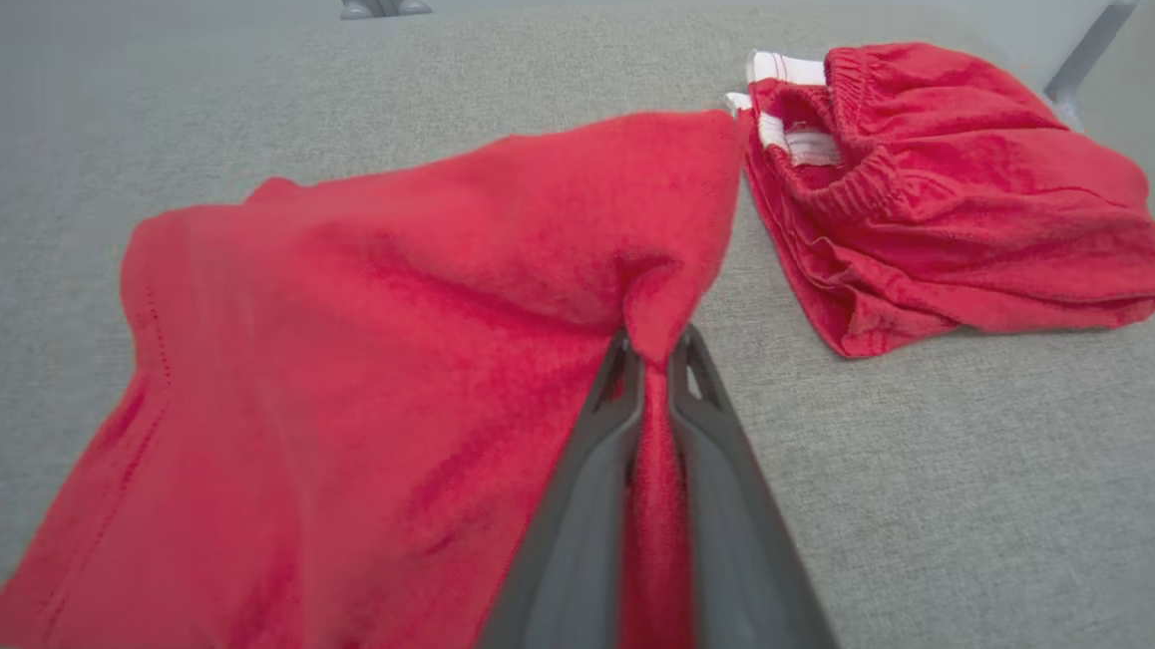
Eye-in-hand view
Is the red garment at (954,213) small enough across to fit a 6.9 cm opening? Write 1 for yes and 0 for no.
0
